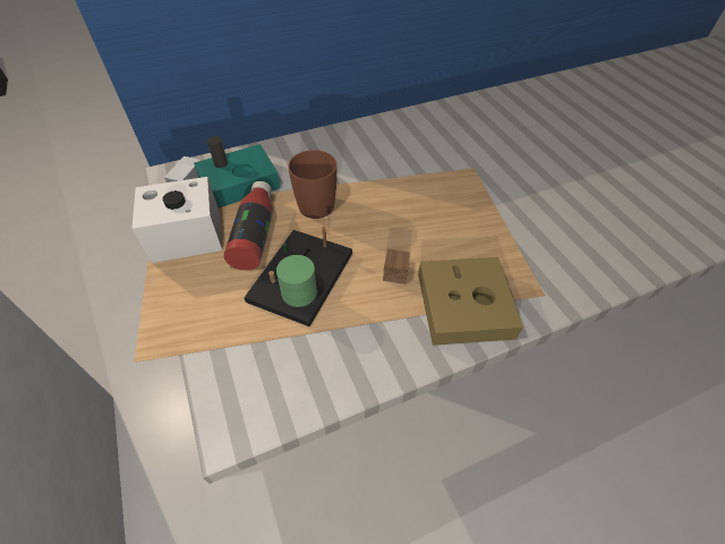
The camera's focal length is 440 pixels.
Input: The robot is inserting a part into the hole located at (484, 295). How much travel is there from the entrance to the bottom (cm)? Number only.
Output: 2
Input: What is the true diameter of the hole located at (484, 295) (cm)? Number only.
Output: 3
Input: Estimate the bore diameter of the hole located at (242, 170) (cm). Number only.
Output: 3
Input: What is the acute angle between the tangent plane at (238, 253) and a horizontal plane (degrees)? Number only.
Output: 89
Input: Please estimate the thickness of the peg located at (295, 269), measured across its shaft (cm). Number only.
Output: 5
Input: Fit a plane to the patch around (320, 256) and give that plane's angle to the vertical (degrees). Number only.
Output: 90
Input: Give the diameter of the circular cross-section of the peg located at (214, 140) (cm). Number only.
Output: 2
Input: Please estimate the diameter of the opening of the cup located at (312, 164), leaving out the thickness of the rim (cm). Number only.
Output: 7
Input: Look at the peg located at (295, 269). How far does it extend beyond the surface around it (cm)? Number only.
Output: 5
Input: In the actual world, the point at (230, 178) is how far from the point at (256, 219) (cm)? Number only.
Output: 12
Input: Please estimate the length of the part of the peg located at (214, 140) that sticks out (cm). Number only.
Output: 5
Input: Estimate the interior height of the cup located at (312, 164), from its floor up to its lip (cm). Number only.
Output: 8
